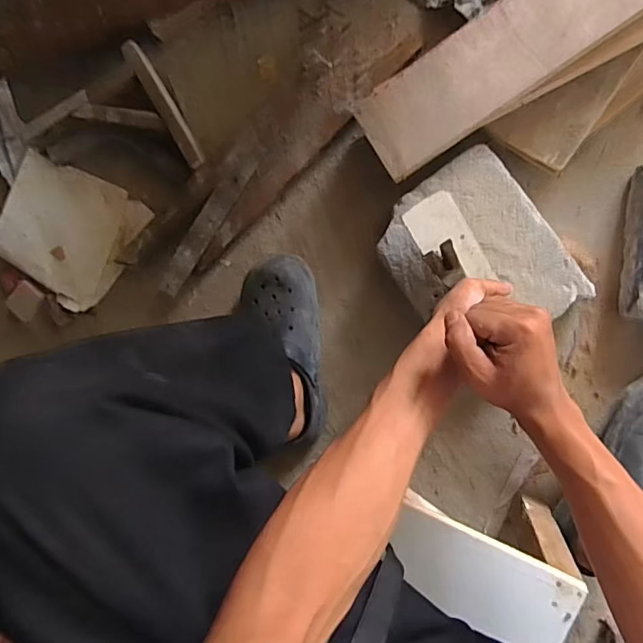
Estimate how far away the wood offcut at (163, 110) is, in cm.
67.9
